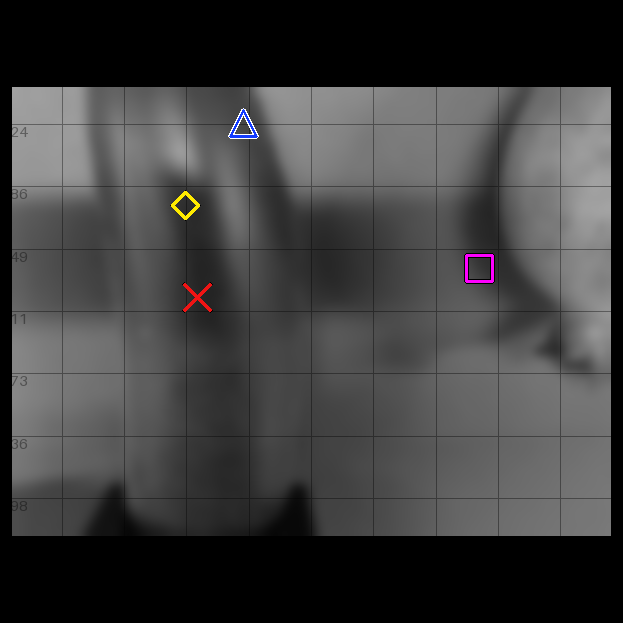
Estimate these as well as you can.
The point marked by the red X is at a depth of 11.1 centimeters.
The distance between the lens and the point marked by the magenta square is 17.0 centimeters.
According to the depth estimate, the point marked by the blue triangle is 11.0 centimeters from the camera.
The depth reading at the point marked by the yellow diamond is 10.6 centimeters.
